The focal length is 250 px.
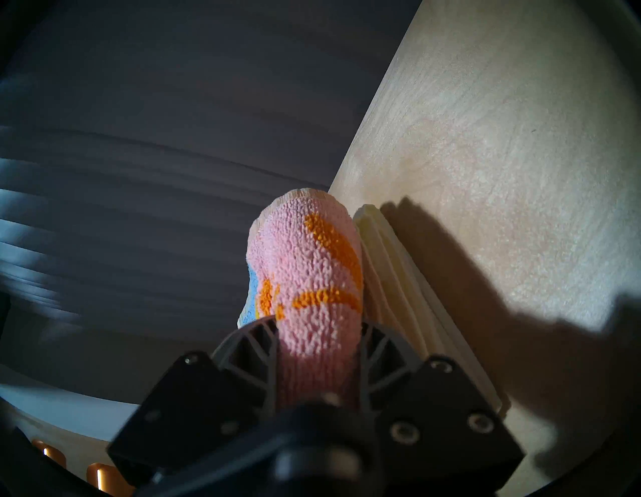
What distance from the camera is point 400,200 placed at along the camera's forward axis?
0.640ft

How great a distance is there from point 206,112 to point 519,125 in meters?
0.838

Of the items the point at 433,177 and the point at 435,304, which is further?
the point at 433,177

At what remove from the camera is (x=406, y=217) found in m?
0.186

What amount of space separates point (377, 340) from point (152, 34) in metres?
0.875

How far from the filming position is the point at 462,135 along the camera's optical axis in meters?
0.144

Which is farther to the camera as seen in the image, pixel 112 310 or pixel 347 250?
pixel 112 310

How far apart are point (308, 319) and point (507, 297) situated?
0.317 feet

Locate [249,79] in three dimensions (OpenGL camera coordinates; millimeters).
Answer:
(-199, 493, -661)

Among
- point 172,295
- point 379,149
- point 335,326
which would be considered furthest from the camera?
point 172,295

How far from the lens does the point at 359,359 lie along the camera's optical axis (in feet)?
0.284

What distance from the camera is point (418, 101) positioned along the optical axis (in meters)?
0.188

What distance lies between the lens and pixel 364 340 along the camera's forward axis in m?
0.092

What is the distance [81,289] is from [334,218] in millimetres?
1882

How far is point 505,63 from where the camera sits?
11.3 centimetres

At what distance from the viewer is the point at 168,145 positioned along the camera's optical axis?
2.524 ft

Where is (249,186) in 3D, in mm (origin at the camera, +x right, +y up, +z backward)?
(-262, 235, -928)

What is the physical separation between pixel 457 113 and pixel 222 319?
1784 millimetres

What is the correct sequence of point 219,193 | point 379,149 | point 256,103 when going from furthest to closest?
point 219,193, point 256,103, point 379,149

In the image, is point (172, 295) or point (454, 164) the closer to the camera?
point (454, 164)

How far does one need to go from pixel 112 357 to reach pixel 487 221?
240.5 cm

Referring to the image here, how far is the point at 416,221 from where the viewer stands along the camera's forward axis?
6.91 inches

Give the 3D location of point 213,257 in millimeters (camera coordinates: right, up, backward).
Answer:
(-515, -54, -1190)
